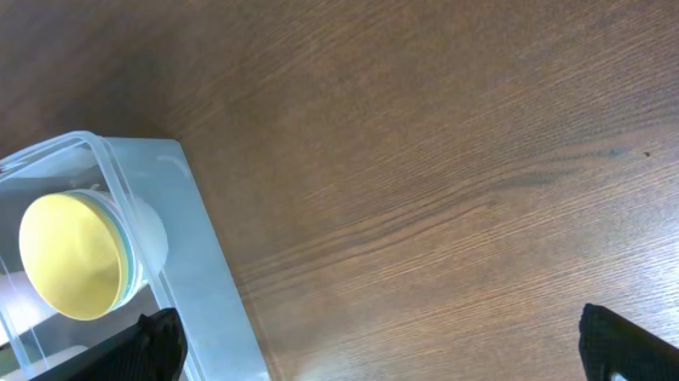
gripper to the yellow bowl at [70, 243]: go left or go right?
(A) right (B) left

B

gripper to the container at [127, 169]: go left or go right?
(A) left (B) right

A

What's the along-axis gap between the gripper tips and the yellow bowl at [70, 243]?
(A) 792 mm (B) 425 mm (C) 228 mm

C

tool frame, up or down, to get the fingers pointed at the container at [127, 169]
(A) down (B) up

A

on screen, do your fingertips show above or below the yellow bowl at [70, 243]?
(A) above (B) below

B

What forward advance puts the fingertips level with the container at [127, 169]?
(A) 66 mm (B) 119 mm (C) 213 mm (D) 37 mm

C

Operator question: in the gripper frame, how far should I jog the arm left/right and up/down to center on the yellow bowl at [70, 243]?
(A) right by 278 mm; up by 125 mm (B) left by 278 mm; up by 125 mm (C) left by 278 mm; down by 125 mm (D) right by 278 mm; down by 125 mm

C

